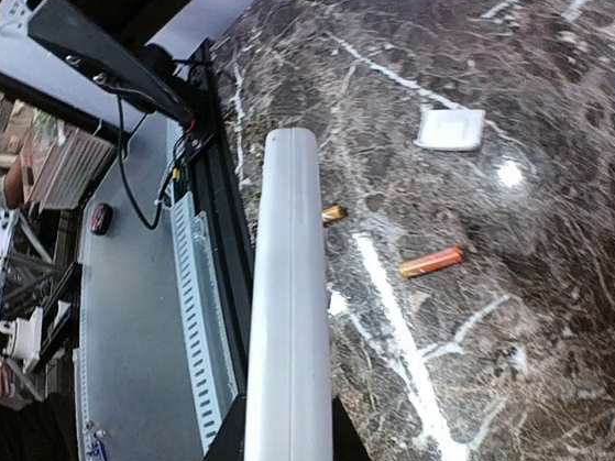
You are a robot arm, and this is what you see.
Find the distance between pixel (591, 256) and the camera.
Answer:
Around 6.8 inches.
how far between pixel (434, 41) and pixel (87, 40)
Answer:
Looks like 11.1 inches.
Find the real distance, not the image one, between pixel (30, 211) and pixel (14, 314).
Answer:
The distance is about 40.1 inches.
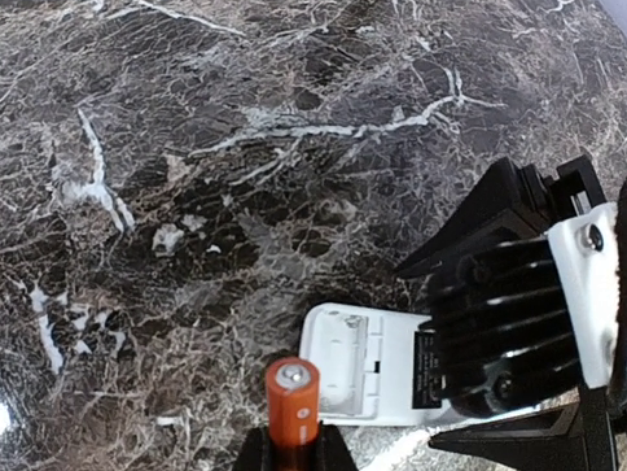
Find the distance between pixel (75, 326) and the camera.
Answer:
Around 6.8 inches.
how far between pixel (90, 270) and pixel (315, 360)
Answer:
Looks like 4.2 inches.
Find the real distance, not the image one, between pixel (75, 326) and pixel (385, 321).
Answer:
The distance is about 5.5 inches.
